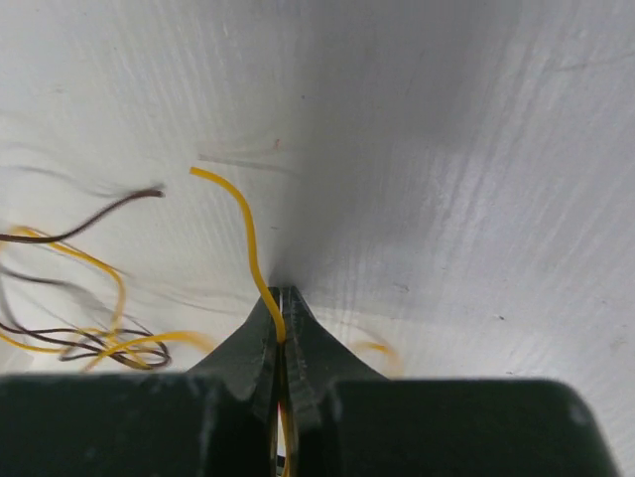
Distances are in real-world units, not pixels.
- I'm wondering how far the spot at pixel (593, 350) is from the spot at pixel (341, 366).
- 9.9 cm
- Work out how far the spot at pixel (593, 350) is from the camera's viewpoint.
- 13.6 cm
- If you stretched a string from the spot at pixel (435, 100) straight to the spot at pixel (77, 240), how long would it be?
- 13.5 cm
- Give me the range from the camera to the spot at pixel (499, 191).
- 9.7 cm
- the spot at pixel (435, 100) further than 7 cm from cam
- Yes
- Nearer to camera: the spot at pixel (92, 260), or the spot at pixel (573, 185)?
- The spot at pixel (573, 185)
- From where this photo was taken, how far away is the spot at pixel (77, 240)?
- 15.2 cm
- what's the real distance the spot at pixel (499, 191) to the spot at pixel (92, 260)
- 14.5 cm
